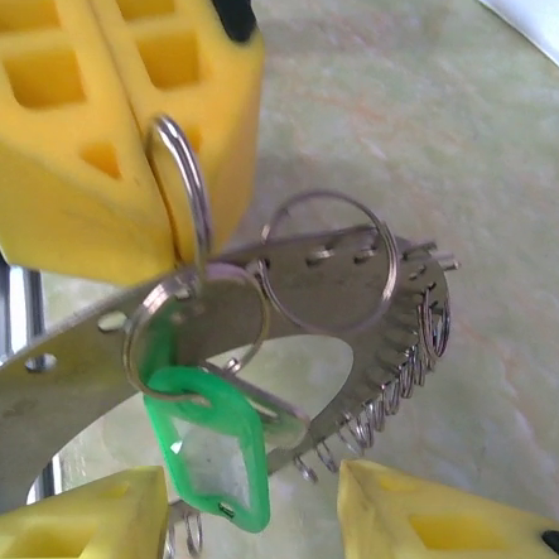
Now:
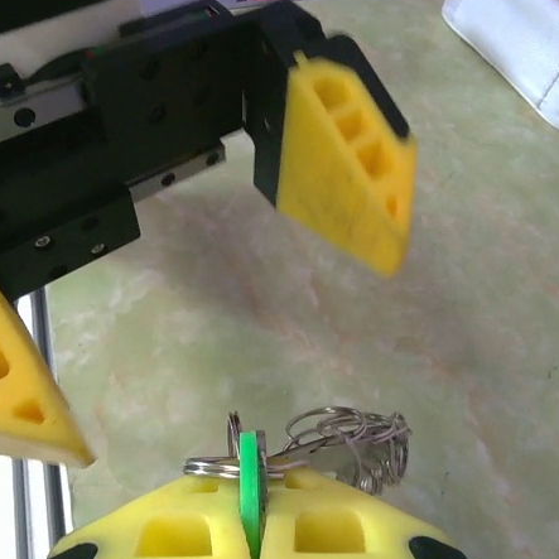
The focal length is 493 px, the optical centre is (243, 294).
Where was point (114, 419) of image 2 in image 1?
hidden
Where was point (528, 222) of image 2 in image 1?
out of view
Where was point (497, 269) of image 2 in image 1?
[530, 231]
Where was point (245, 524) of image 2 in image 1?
on the gripper
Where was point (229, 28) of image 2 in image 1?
moved
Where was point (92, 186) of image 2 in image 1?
moved
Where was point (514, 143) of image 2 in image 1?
[542, 104]
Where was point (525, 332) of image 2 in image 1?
out of view
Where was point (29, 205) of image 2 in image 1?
moved
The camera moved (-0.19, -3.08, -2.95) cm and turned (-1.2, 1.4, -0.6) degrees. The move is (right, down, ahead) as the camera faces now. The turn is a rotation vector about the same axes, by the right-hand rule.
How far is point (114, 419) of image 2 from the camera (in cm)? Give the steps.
In image 1: hidden, so can't triangulate
Depth by eye ≈ 31.7 cm
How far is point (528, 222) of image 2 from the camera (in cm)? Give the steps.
In image 1: out of view, so can't triangulate
Depth by eye ≈ 41.3 cm
